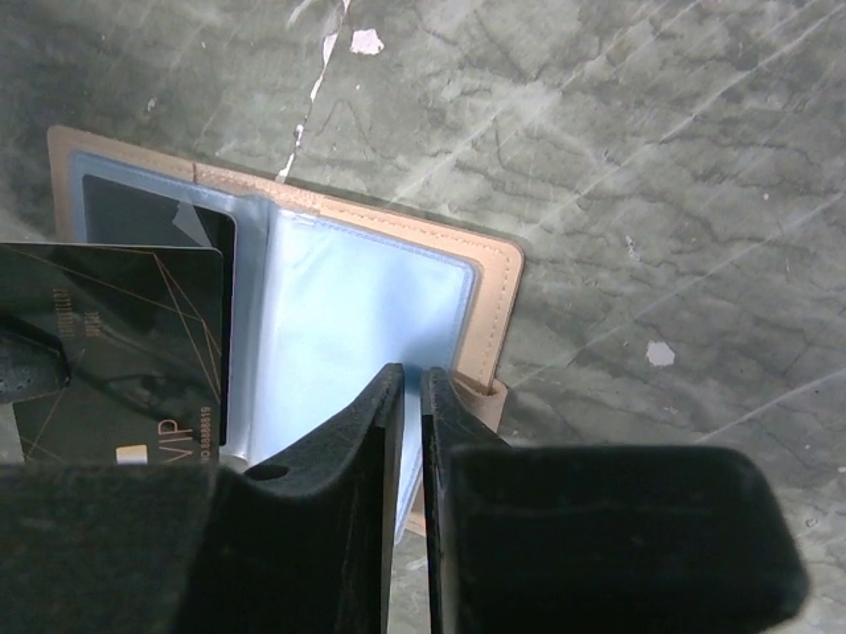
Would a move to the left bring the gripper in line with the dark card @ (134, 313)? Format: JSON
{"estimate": true}
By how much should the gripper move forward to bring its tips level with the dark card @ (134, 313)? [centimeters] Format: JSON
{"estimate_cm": 1.5}
